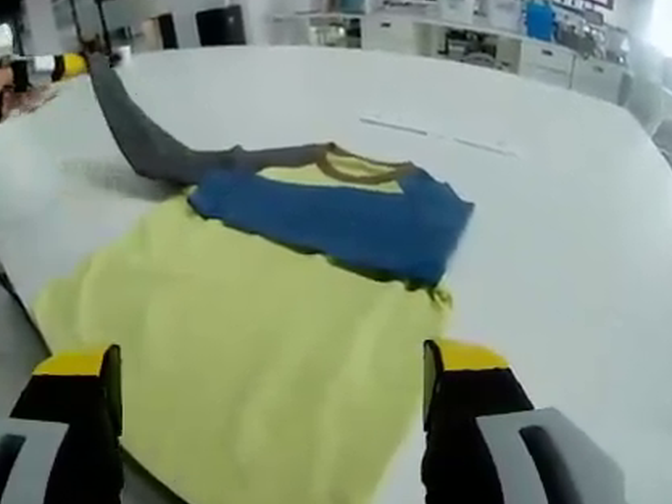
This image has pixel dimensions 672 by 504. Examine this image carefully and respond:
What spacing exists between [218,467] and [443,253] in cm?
26.4

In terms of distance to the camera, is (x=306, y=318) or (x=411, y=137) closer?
(x=306, y=318)

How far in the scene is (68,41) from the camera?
4.342 meters

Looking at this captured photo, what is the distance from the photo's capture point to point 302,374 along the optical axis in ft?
0.802

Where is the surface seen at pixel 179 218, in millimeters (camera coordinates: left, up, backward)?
(184, 37, -372)

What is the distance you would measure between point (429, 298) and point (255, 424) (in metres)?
0.174

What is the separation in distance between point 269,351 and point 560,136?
0.646 metres

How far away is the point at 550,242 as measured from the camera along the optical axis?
34.4 cm

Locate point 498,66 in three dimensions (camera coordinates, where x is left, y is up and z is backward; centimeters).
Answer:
(-227.4, 227.2, -365.1)

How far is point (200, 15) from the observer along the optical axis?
7.078 ft

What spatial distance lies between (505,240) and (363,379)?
0.223 meters

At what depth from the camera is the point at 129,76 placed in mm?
990

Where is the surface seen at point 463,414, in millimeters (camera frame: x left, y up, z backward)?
(-35, -43, -78)

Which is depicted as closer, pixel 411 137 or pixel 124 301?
pixel 124 301

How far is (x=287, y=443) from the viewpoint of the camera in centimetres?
20.6

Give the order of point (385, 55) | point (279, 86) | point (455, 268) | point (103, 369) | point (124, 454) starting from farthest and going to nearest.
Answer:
1. point (385, 55)
2. point (279, 86)
3. point (455, 268)
4. point (124, 454)
5. point (103, 369)

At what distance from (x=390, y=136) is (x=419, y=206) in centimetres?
20.1

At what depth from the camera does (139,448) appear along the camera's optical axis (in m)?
0.187

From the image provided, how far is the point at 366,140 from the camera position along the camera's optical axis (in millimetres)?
516

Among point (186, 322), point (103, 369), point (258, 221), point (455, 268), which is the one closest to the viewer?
point (103, 369)

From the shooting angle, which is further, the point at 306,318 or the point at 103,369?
the point at 306,318

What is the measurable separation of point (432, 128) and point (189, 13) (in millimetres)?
3204

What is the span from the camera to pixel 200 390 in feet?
0.754
